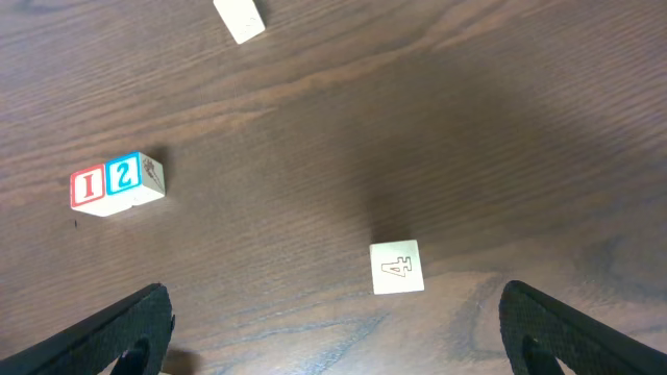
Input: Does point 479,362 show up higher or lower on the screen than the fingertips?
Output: Lower
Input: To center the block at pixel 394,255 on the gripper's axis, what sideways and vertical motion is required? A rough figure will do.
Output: Right: 0.04 m, then down: 0.05 m
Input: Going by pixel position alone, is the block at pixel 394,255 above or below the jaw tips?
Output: Above
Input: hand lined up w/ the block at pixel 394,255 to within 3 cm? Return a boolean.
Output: False
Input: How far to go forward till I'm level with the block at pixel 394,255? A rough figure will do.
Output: 0.10 m
